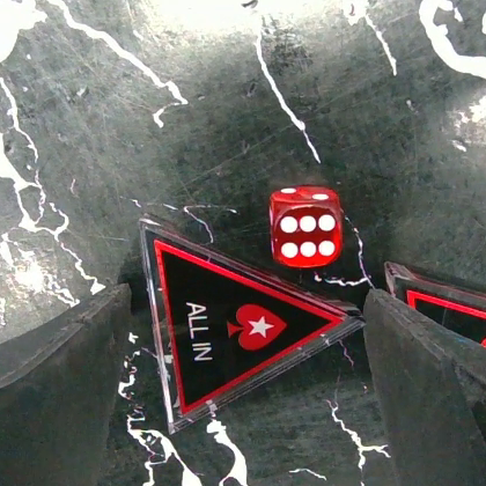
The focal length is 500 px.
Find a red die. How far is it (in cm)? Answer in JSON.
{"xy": [303, 206], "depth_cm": 12.5}
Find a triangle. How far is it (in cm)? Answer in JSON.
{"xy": [242, 323], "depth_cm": 14.7}
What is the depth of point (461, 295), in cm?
14.8
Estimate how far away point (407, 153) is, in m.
0.136
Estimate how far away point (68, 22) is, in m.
0.124
